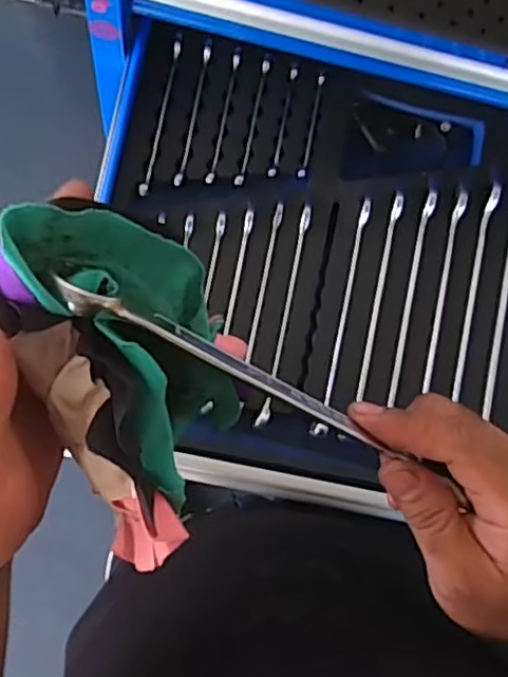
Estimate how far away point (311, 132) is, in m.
0.61
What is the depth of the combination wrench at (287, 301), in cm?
59.6
